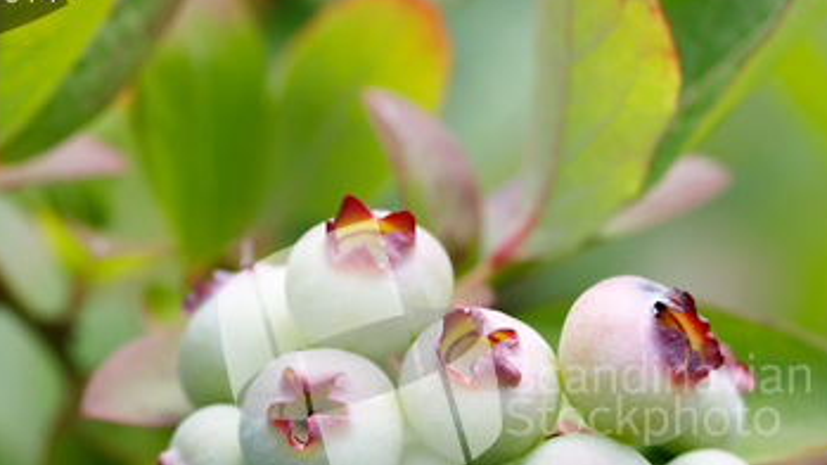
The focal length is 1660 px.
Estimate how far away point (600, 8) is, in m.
0.124
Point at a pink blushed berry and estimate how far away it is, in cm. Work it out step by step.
Pixel: (636, 359)
Endpoints: (614, 278), (659, 442)
Apparent size = √((659 - 614)² + (442 - 278)²) = 170 px
Actual size ≈ 1.1 cm
Depth = focal length × actual size / apparent size = 1660 × 1.1 / 170 = 10.7 cm
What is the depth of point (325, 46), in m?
0.165
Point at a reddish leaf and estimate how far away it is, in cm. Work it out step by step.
Pixel: (427, 169)
Endpoints: (377, 88), (472, 245)
Apparent size = √((472 - 377)² + (245 - 88)²) = 184 px
Actual size ≈ 1.5 cm
Depth = focal length × actual size / apparent size = 1660 × 1.5 / 184 = 13.5 cm
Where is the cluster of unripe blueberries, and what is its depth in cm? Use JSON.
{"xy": [468, 430], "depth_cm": 10.8}
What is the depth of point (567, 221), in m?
0.138
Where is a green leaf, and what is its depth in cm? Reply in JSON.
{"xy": [818, 395], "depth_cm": 12.8}
